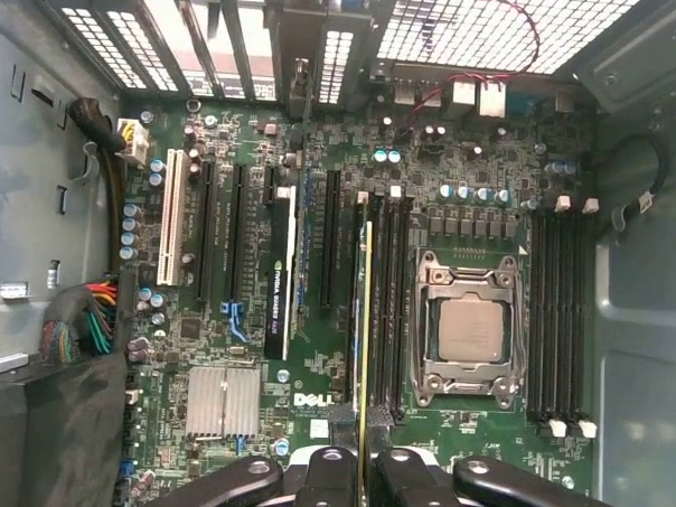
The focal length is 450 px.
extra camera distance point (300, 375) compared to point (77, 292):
7 cm
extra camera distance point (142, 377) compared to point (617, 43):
4 cm
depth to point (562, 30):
23 cm
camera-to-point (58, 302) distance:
22 cm
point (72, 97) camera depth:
23 cm
